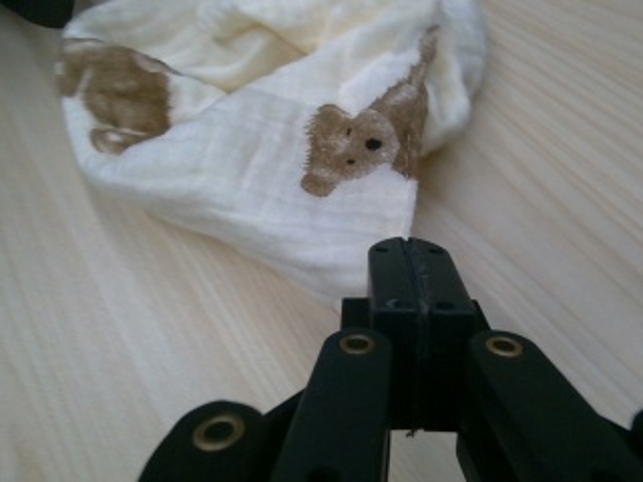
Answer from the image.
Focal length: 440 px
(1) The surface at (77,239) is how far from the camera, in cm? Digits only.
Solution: 17.5
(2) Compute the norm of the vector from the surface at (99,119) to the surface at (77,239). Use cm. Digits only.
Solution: 4.8
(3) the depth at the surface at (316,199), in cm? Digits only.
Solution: 14.0
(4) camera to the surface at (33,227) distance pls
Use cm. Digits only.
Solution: 18.1
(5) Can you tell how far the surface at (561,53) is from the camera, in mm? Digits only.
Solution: 180
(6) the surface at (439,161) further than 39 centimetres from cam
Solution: no
